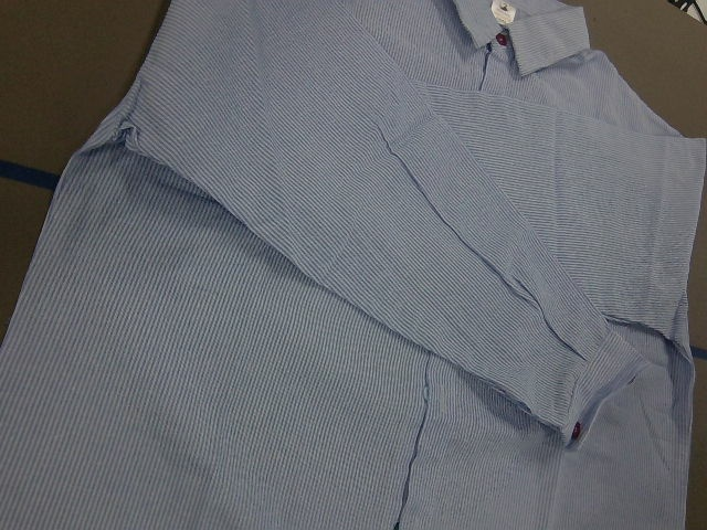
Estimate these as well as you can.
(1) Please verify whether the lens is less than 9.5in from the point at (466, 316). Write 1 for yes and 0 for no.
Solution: 0
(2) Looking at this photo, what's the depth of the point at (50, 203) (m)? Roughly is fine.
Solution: Approximately 0.30m.
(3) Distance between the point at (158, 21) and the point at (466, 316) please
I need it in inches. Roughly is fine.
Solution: Looks like 12in.
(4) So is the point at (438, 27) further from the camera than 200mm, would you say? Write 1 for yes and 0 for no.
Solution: 1
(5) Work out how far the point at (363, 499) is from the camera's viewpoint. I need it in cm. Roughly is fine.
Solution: It's roughly 34cm from the lens.
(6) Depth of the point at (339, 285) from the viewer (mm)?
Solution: Estimated at 364mm.
